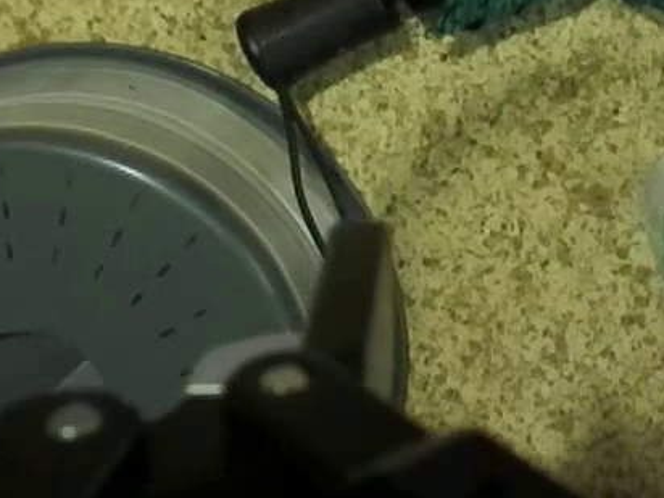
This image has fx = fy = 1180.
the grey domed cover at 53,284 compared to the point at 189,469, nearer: point at 189,469
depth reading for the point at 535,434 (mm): 520
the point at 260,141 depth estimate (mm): 483
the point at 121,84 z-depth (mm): 485
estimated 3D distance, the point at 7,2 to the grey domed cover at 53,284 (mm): 138
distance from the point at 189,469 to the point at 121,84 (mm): 385
